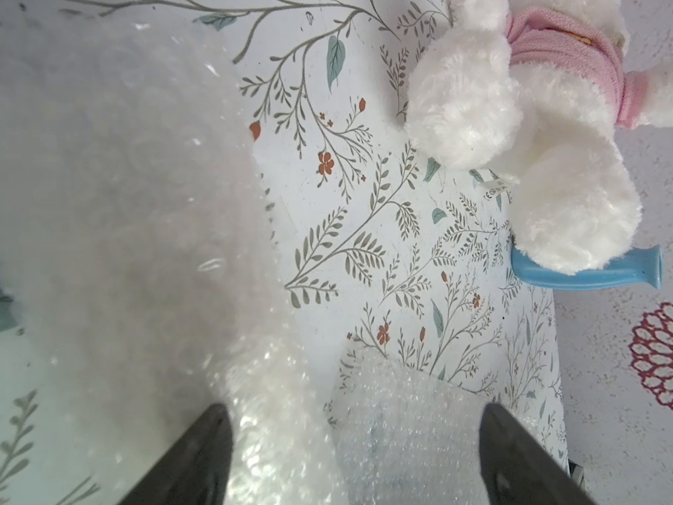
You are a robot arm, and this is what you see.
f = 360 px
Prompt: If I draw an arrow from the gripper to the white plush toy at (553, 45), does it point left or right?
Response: right

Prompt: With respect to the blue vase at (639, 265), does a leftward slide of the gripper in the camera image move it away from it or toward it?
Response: away from it

